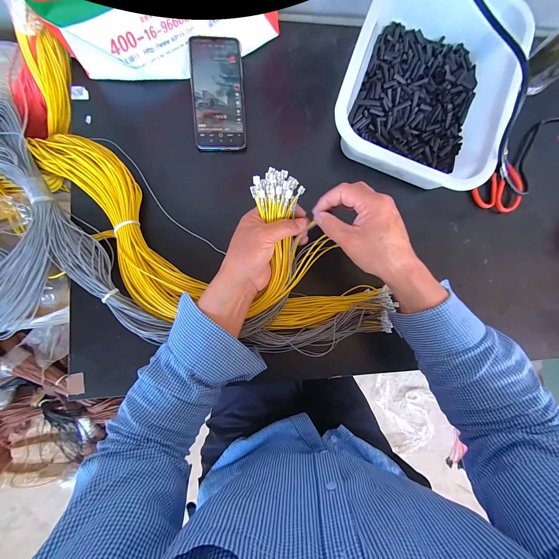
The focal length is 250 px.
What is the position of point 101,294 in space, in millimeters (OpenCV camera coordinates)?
(-236, 19, 326)

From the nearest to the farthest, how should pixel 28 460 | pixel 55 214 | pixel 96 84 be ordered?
pixel 55 214 < pixel 96 84 < pixel 28 460

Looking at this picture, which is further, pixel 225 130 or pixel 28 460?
pixel 28 460

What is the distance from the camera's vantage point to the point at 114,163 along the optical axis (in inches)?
13.39

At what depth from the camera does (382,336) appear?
462mm

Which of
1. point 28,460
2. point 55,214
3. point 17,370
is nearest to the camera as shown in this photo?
point 55,214

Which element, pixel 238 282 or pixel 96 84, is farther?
pixel 96 84

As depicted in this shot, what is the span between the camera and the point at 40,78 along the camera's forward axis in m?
0.364

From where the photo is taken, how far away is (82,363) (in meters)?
0.348

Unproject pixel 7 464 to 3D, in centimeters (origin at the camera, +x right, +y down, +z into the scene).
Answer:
(-87.2, 59.3, 79.2)

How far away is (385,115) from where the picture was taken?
40.6cm

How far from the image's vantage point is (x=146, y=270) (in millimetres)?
341

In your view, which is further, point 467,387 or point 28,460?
point 28,460

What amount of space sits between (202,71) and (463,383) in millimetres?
557

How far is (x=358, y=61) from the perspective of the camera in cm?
34.9

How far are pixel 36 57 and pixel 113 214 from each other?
0.820 feet

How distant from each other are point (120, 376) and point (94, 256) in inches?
6.88

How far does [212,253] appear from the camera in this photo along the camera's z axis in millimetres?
380

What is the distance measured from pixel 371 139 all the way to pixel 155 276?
0.404 metres

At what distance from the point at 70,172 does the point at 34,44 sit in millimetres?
189

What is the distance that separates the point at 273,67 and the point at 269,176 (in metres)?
0.246

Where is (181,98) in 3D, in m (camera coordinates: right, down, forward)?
(-0.157, -0.290, 0.395)

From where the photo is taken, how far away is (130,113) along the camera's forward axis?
387mm
